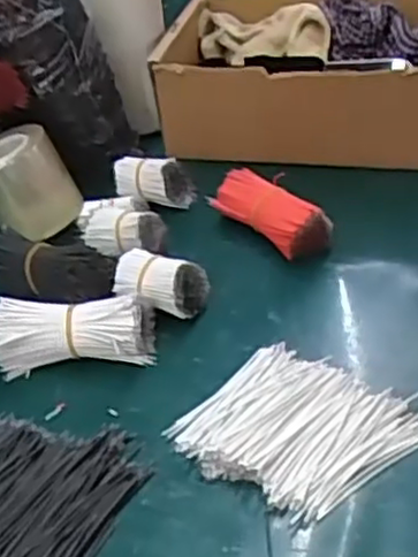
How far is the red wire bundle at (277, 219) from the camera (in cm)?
53.5
